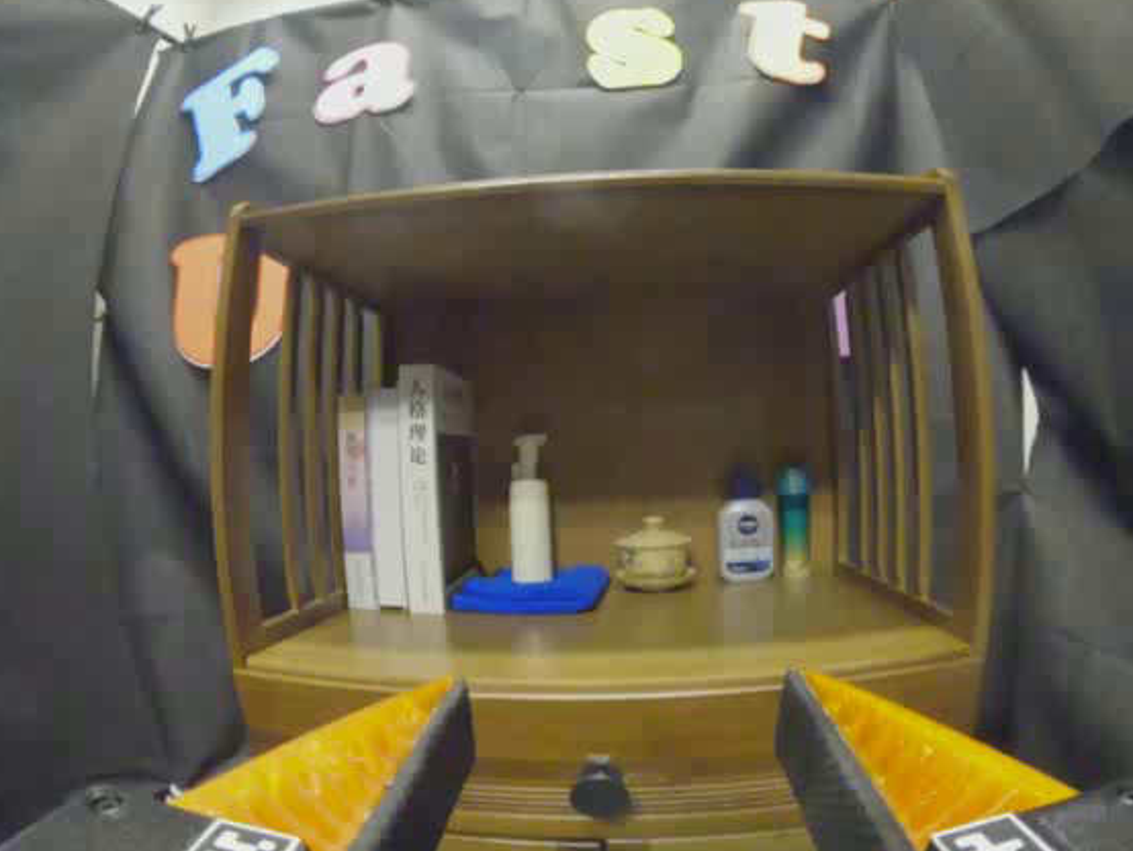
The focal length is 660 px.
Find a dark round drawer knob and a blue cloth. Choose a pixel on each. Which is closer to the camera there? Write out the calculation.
Dark round drawer knob: pixel (596, 788), depth ≈ 35.3 cm
Blue cloth: pixel (487, 594), depth ≈ 60.2 cm
Depths: 35.3 < 60.2
Closer: dark round drawer knob
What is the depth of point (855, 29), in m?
1.281
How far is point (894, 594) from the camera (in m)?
0.545
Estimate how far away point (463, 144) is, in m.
1.223
